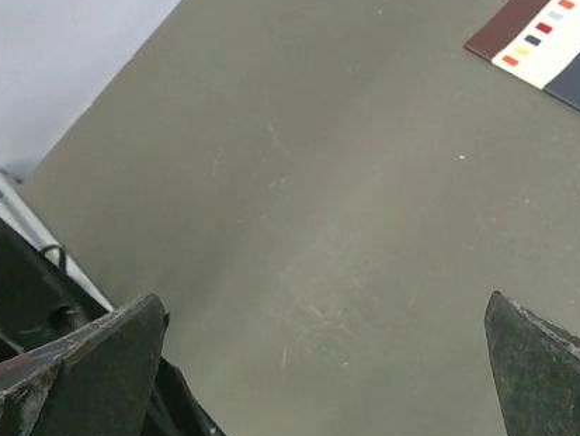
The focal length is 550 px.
| depth of point (392, 310) | 0.406 m |
| Euclidean point (311, 56)–point (114, 242) | 0.264 m |
| range point (222, 87) to point (531, 97) | 0.303 m |
| distance camera to point (114, 242) | 0.554 m |
| which farther point (311, 56) or point (559, 113) | point (311, 56) |
| distance from camera to point (222, 87) | 0.576 m |
